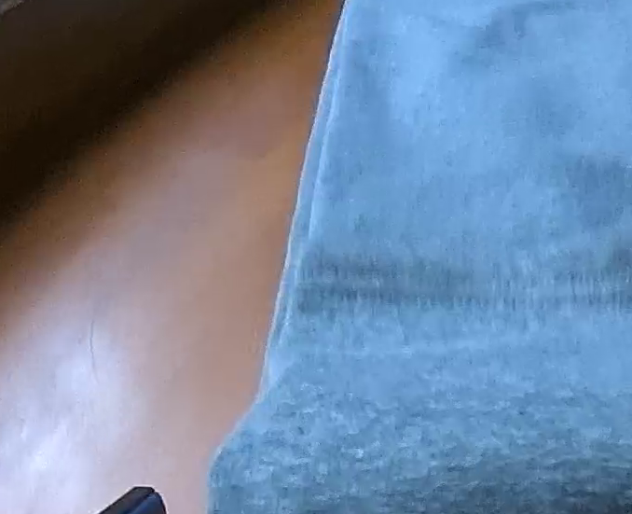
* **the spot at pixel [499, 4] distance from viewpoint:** 40 centimetres
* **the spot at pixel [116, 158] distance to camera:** 35 centimetres
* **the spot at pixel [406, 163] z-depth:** 26 centimetres
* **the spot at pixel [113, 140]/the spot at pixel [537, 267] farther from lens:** The spot at pixel [113, 140]
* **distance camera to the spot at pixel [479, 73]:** 32 centimetres
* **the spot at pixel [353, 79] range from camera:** 32 centimetres
